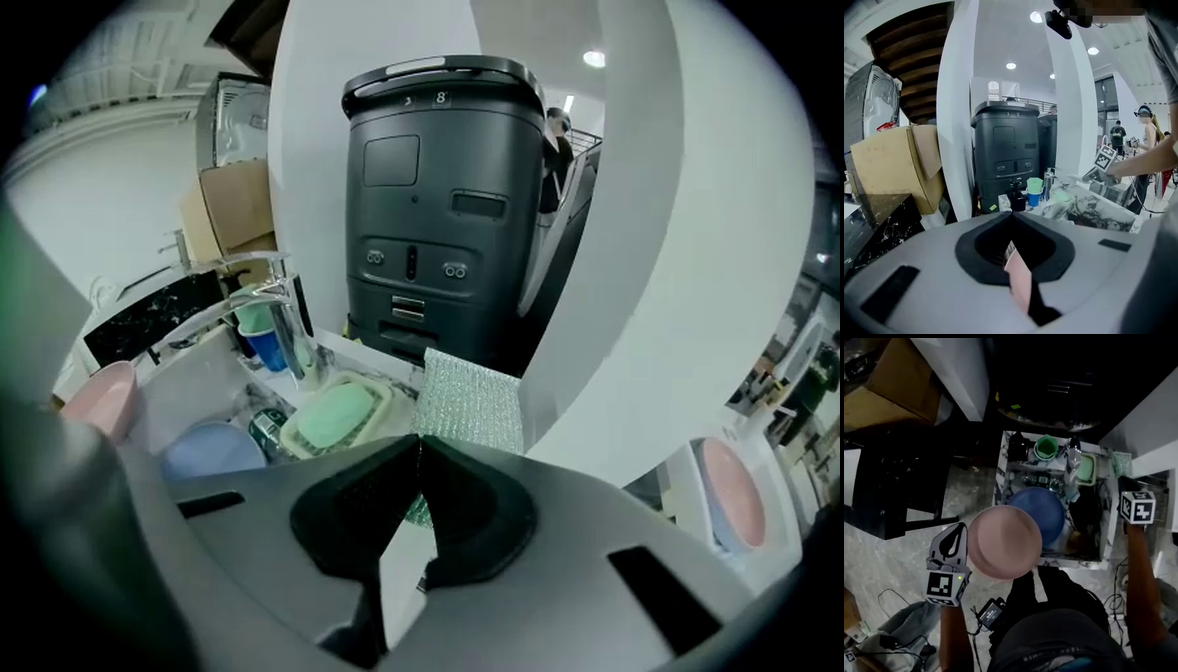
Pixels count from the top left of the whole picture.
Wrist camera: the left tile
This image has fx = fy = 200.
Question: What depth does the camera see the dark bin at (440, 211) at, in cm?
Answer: The depth is 40.6 centimetres.

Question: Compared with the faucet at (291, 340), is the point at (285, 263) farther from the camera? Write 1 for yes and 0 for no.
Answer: 0

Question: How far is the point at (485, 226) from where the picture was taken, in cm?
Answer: It's roughly 39.6 centimetres from the lens.

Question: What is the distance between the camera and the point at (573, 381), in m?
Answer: Depth: 0.181 metres.

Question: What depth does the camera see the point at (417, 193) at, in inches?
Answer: It's 15.7 inches away.

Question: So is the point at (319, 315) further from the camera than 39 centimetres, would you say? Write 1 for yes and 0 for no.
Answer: 1

